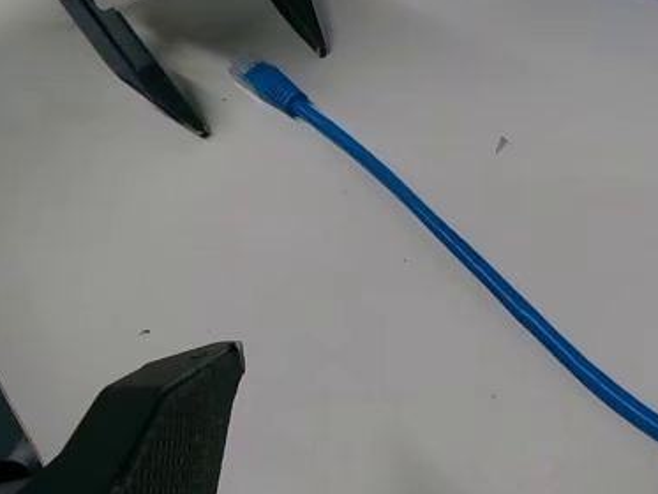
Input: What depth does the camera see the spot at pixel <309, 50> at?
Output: 0.270 m
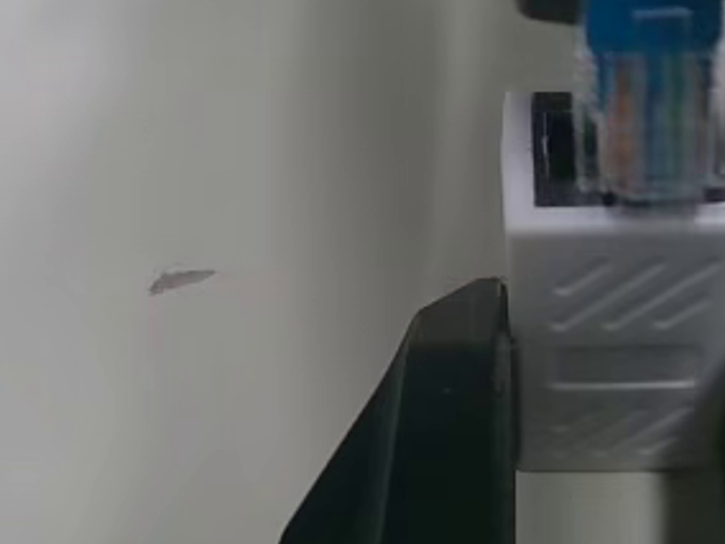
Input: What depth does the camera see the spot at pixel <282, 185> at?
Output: 0.123 m
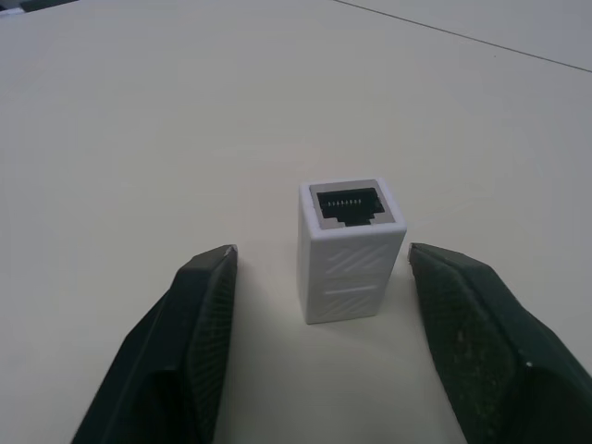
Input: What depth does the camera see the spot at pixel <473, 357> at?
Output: 0.067 m
